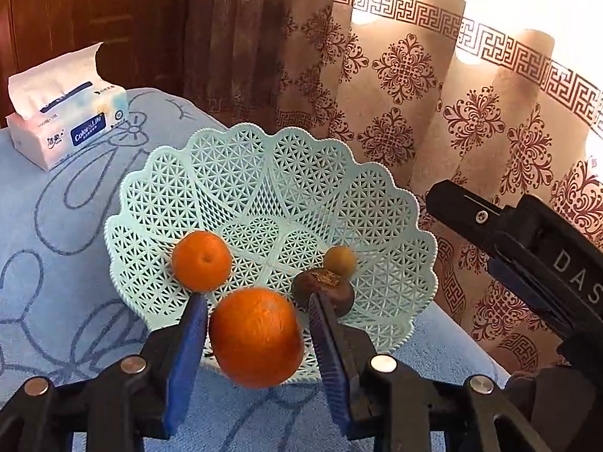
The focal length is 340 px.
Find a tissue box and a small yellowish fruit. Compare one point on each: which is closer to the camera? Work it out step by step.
Tissue box: at (65, 123), depth ~ 29.9 cm
Small yellowish fruit: at (340, 260), depth ~ 22.9 cm
Compare the depths: 22.9 < 29.9
Answer: small yellowish fruit
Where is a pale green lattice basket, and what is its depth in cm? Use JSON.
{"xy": [272, 183], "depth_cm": 29.6}
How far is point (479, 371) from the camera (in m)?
0.188
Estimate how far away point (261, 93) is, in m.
0.937
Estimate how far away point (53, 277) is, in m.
0.213
